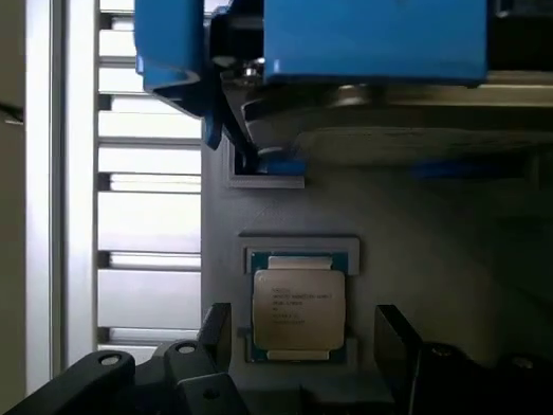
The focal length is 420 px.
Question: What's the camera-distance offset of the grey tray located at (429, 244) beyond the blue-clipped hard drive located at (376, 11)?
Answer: 6.2 inches

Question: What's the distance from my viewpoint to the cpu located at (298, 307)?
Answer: 7.5 inches

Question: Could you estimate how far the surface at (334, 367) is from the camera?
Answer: 7.7 inches

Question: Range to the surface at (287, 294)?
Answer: 7.5 inches

